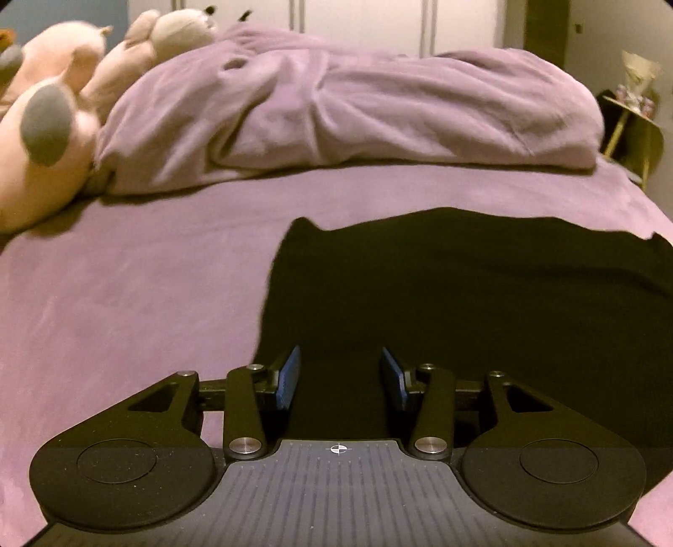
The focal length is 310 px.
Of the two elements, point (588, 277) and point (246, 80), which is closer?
point (588, 277)

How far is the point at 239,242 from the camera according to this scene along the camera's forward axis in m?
0.272

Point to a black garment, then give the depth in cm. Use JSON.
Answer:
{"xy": [462, 295], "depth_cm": 19.1}

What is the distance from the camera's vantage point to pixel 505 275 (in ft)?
0.677

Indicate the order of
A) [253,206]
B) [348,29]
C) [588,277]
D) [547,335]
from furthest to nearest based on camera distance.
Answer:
[348,29] > [253,206] > [588,277] > [547,335]

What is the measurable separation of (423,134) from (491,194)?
0.129 m

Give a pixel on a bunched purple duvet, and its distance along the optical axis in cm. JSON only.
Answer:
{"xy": [337, 108], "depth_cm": 37.8}

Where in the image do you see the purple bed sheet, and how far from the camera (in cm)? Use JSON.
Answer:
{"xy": [125, 295], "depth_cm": 22.2}

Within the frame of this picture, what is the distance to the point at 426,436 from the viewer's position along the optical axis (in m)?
0.063

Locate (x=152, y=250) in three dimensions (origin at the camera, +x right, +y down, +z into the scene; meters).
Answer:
(-0.180, -0.025, 0.267)

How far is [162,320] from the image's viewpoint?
0.664ft

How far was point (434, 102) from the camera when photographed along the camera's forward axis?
400 mm

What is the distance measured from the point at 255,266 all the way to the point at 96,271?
174 mm

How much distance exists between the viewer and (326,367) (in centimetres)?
15.7

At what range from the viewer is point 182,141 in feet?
1.045

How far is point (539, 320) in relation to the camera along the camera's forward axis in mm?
172

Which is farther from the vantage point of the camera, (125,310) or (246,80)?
(246,80)

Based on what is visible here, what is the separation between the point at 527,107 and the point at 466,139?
137 mm

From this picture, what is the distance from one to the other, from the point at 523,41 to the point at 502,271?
3882 mm

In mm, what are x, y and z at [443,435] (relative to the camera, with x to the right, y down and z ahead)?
(25, 37, 64)
